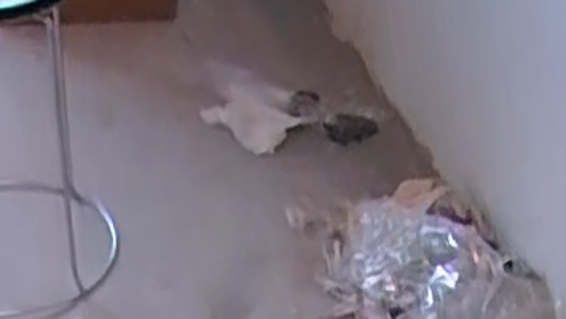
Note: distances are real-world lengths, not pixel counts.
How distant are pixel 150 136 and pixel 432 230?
0.51 metres

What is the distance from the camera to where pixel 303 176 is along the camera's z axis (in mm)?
1625

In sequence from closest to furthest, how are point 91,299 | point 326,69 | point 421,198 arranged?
1. point 91,299
2. point 421,198
3. point 326,69

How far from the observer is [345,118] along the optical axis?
162.1cm

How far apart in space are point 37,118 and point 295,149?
1.483 feet

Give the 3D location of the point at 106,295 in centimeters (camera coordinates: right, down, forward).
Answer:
(-23.6, 18.1, 128.4)

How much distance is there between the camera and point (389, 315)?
1.29 metres

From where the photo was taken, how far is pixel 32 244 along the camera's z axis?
1.43 metres

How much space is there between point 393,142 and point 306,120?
0.16 metres

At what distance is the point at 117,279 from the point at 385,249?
37.7cm

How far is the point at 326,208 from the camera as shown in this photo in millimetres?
1488

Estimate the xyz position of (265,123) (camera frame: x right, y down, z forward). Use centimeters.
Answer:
(-2.9, -6.0, 161.3)

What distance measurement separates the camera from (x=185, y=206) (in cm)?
152.2

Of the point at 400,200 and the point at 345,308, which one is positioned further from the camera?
the point at 400,200

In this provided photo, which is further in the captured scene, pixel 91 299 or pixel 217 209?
pixel 217 209

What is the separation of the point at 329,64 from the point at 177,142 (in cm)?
28.6

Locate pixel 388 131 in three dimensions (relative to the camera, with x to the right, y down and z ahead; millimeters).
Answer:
(179, -47, 1646)

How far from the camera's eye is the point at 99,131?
1.53 m

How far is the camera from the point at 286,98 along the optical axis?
5.279 ft

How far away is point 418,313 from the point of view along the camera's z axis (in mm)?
1284

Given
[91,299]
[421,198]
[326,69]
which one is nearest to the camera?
[91,299]

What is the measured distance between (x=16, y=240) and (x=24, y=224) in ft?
0.09
